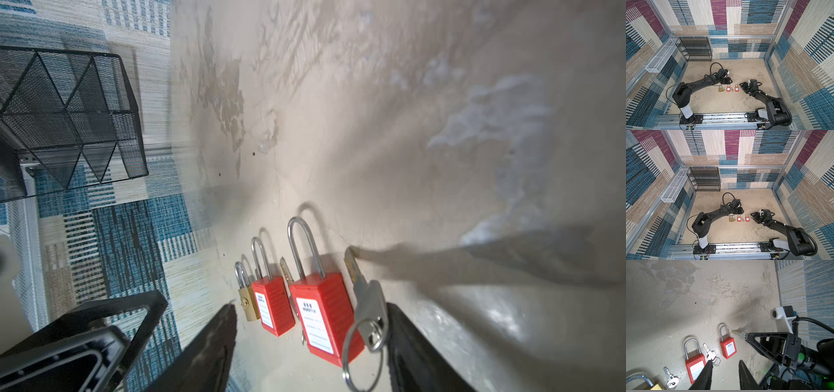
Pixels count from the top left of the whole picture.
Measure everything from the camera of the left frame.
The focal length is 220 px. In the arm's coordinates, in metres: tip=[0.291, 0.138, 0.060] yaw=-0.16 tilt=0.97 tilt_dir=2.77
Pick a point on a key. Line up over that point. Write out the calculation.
Key: pixel (367, 305)
Where the gripper would land: (374, 277)
Error right in the picture ≈ 0.012 m, after correcting for the viewing angle (in raw pixels, the point is left of the landing spot)
Error up in the picture ≈ 0.003 m
Picture right, in the arm's axes = (cos(yaw), sin(yaw)) = (cos(-0.16), sin(-0.16)) = (0.987, -0.159)
Picture up, in the arm's axes = (-sin(yaw), cos(yaw)) = (0.159, 0.987)
Move = error right × picture right + error up × picture up = 0.012 × (0.987, -0.159) + 0.003 × (0.159, 0.987) = (0.012, 0.001) m
New position = tip + move = (0.291, 0.138) + (0.012, 0.001) = (0.303, 0.139) m
Distance to move = √(0.012² + 0.001²) = 0.012 m
Lined up before the move (within 0.02 m)? 0.012 < 0.02, so yes
